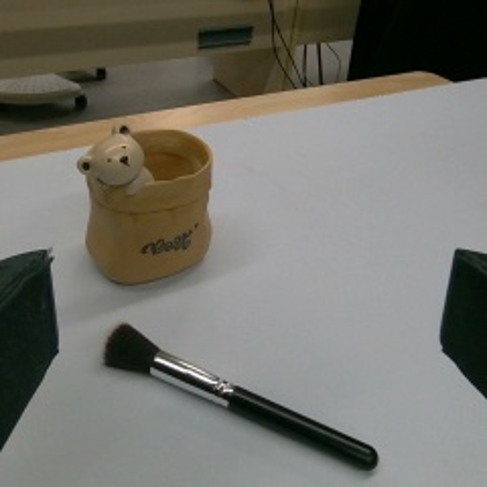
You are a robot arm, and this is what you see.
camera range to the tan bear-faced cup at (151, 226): 10.2 inches
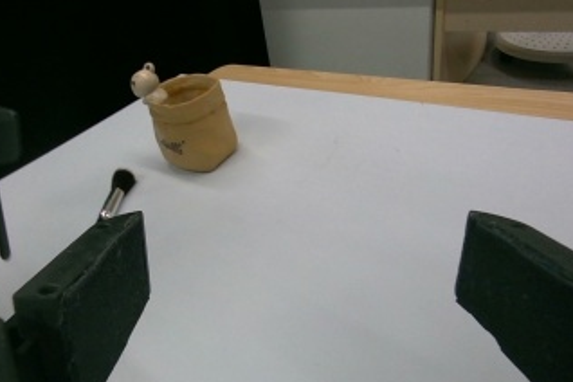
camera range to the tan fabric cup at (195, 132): 14.5 inches
